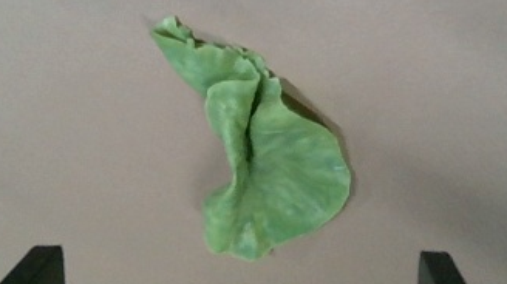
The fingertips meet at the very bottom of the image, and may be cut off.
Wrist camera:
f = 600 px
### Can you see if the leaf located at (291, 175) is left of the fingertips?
no

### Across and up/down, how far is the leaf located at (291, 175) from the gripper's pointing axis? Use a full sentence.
To center the leaf located at (291, 175) on the tool axis, the gripper moves 1.6 centimeters to the right and 2.0 centimeters down.

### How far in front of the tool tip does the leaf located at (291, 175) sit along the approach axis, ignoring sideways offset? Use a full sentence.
Counting only the direction the gripper points, the leaf located at (291, 175) is ahead of the jaw tips by 17.0 centimeters.

